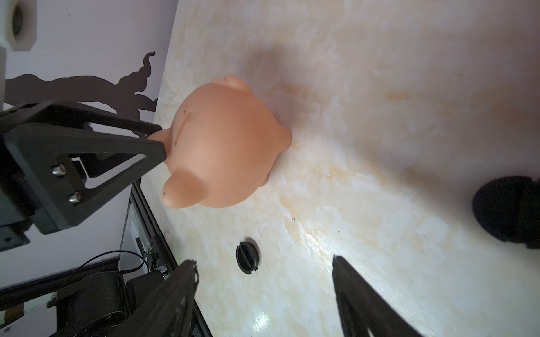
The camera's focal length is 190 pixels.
Compute the displacement from the fingertips to the peach-pink pig in the end-effector frame. Give it in centimeters. Digits only. Positive means left and down and forward.
(3.0, -3.6, 7.2)
Distance the end effector must still advance to come level with the black plug? Give it in centimeters. Digits only.
9.9
What direction, left or right, puts the gripper in line with the black plug?
left
